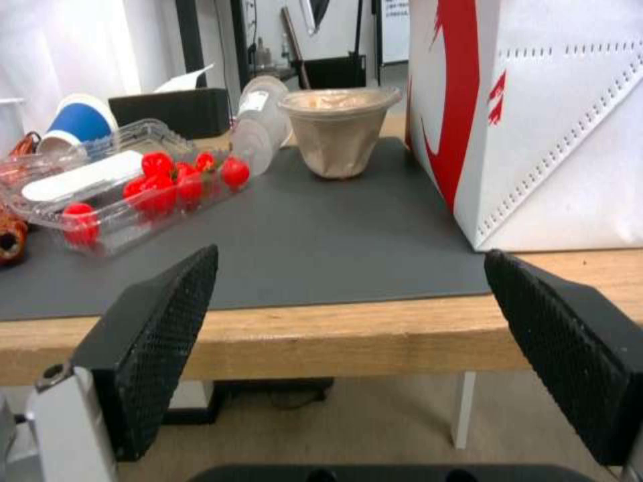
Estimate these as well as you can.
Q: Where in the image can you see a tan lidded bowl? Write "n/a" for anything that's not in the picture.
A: column 339, row 131
